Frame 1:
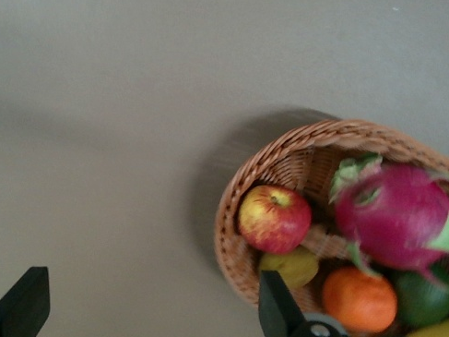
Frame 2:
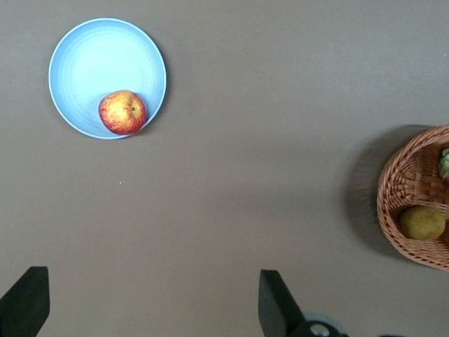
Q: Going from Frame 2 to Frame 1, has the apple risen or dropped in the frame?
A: dropped
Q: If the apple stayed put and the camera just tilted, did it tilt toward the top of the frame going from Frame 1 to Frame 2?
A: no
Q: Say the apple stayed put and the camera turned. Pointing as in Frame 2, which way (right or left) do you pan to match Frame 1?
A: left
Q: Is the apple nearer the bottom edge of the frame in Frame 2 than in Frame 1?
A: no
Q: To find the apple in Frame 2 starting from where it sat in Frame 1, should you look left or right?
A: left
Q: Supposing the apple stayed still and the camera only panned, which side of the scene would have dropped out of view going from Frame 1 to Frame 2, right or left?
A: left
